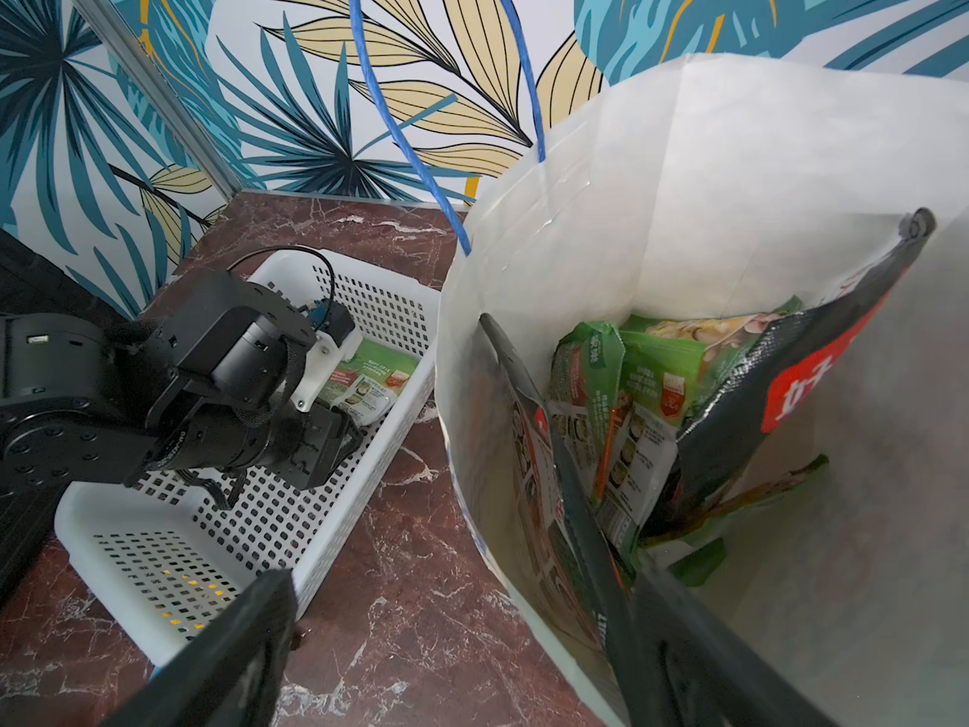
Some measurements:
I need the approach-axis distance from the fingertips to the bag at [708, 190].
9.7 in.
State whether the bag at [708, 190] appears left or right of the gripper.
Right.
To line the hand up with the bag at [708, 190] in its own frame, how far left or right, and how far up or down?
6.8 in right, 2.3 in up.
